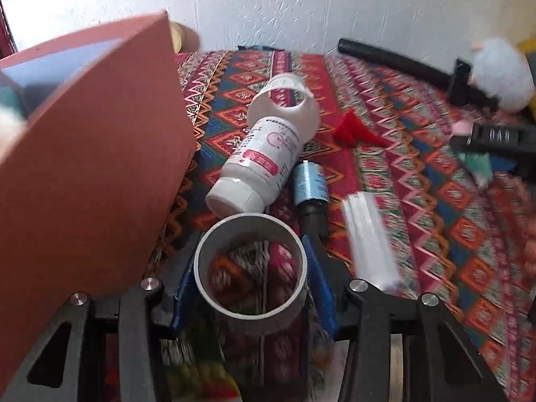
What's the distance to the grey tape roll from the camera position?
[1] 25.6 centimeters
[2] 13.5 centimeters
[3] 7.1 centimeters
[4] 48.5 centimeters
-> 2
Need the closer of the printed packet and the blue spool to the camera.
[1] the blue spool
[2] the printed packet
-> 2
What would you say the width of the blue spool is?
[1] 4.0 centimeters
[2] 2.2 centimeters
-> 2
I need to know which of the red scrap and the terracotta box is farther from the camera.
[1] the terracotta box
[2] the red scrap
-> 2
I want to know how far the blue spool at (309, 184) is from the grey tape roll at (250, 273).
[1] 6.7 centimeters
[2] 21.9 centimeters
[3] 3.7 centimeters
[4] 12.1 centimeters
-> 1
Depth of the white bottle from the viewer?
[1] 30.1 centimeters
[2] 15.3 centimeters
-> 2
